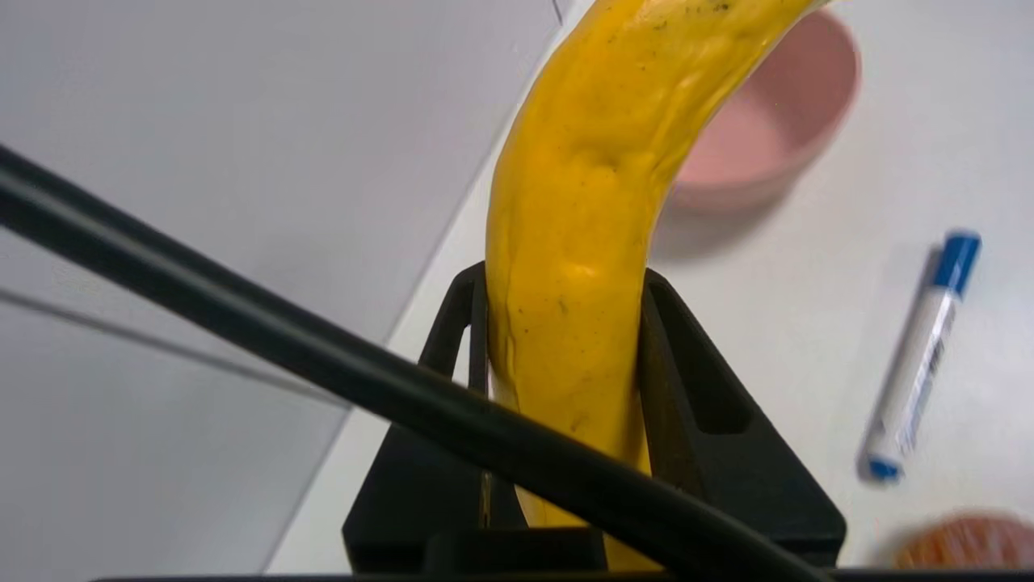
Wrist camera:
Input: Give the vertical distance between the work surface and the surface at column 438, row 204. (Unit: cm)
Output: 2.1 centimetres.
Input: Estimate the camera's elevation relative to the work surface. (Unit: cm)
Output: 34.1 centimetres.
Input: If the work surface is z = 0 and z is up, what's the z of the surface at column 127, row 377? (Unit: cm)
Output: 16.6 centimetres.
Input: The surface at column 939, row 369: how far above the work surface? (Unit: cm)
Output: 0.0 centimetres.
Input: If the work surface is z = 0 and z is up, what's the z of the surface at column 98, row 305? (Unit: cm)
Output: 19.9 centimetres.
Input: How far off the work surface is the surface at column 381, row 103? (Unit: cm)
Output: 11.8 centimetres.
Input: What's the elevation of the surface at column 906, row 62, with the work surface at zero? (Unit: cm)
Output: 0.0 centimetres.
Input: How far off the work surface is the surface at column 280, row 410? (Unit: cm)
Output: 5.9 centimetres.
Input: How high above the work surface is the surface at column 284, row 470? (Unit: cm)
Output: 2.6 centimetres.
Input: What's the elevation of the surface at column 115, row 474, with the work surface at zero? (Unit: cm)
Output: 14.1 centimetres.
